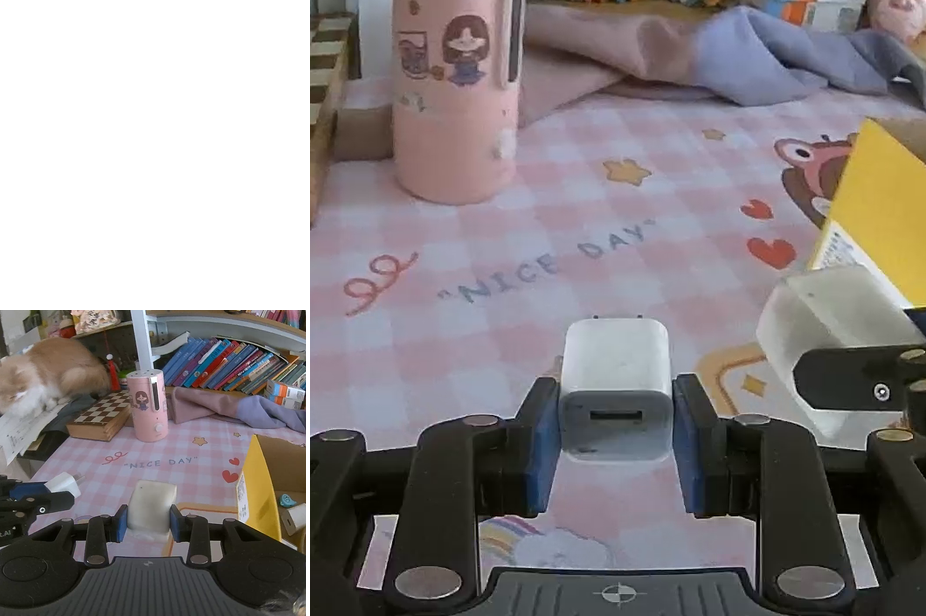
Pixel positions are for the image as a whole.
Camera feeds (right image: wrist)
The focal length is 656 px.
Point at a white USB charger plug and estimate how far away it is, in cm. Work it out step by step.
Pixel: (618, 388)
Edge pixels: (560, 389), (672, 389)
Apparent size = 672 − 560 = 112 px
Real size ≈ 2.4 cm
Depth = focal length × real size ÷ apparent size = 656 × 2.4 ÷ 112 = 14.1 cm
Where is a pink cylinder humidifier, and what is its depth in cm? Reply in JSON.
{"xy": [459, 74], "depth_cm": 37.5}
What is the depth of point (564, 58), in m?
0.557
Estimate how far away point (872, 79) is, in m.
0.700
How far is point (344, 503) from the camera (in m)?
0.078
